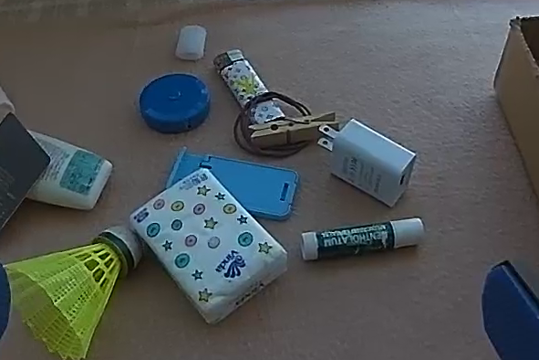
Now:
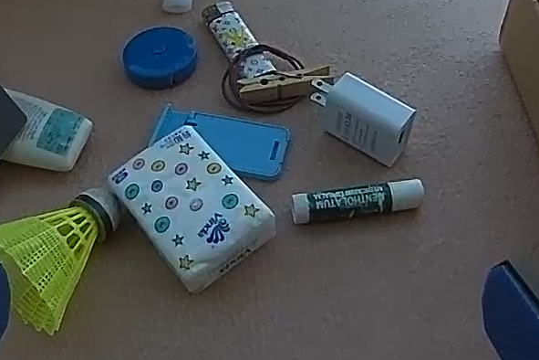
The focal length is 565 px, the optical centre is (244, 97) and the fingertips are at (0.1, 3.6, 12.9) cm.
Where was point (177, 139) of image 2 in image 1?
[195, 181]
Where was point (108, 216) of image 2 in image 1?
[130, 251]
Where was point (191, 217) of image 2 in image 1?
[210, 253]
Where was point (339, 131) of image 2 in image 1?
[345, 173]
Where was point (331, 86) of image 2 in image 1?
[337, 132]
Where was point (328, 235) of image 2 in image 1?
[336, 270]
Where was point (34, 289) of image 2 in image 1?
[63, 318]
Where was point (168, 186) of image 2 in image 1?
[187, 225]
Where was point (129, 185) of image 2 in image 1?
[150, 223]
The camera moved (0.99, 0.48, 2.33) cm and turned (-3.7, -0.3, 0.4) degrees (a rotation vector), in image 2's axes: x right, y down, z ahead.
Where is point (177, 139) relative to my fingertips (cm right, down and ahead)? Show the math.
Same point in image 1: (195, 181)
Lens distortion: small
Without the rotation = (195, 181) rotated by (3.7, 0.3, -0.4) degrees = (199, 144)
Shift in x = 199 - 177 = 22 px
Pixels from centre = 199 - 244 = -45 px
Depth = (focal length * move right - pixels from centre * move ahead) / shift = (565 * 0.99 - (-45) * 2.33) / 22 = (559.35 - (-104.85)) / 22 = 664.2 / 22 = 30.2 cm
Right of the camera = (x - centre x) * depth / focal length = (177 - 244) * 30.2 / 565 = -3.6 cm
Down from the camera = (y - centre y) * depth / focal length = (139 - 97) * 30.2 / 565 = 2.2 cm
From the fingertips = (right, down, depth) - fingertips = (-3.6, 2.2, 30.2) - (0.1, 3.6, 12.9) = (-3.7, -1.4, 17.3) cm
Between the fingers? no
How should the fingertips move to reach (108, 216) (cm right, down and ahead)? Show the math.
Same point in image 1: (130, 251)
Lens distortion: small
Without the rotation = (130, 251) rotated by (3.7, 0.3, -0.4) degrees = (136, 213)
Shift in x = 136 - 108 = 28 px
Pixels from centre = 136 - 244 = -108 px
Depth = (focal length * move right - pixels from centre * move ahead) / shift = (565 * 0.99 - (-108) * 2.33) / 28 = (559.35 - (-251.64)) / 28 = 810.99 / 28 = 29.0 cm
Right of the camera ~ -7.2 cm
Down from the camera ~ 6.3 cm
From the fingertips = (right, down, depth) - fingertips = (-7.2, 6.3, 29.0) - (0.1, 3.6, 12.9) = (-7.3, 2.7, 16.1) cm
Between the fingers? no
